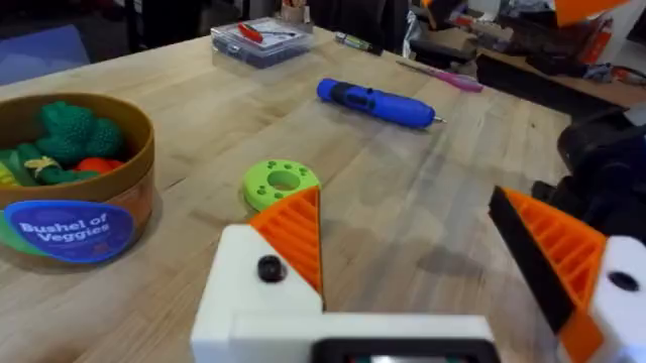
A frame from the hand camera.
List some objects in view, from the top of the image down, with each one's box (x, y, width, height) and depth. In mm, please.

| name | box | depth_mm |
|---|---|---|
| clear plastic organizer box | [211, 18, 102, 51] | 751 |
| red tool | [238, 23, 25, 20] | 727 |
| blue chair | [0, 25, 90, 60] | 1391 |
| green marker | [335, 32, 48, 23] | 949 |
| pink handled screwdriver | [397, 60, 86, 33] | 837 |
| blue electric screwdriver | [317, 79, 127, 50] | 606 |
| brown toy vegetable basket | [0, 93, 154, 169] | 286 |
| green toy broccoli | [35, 102, 88, 64] | 308 |
| red toy tomato | [75, 157, 48, 17] | 314 |
| green plastic ring | [242, 159, 78, 52] | 410 |

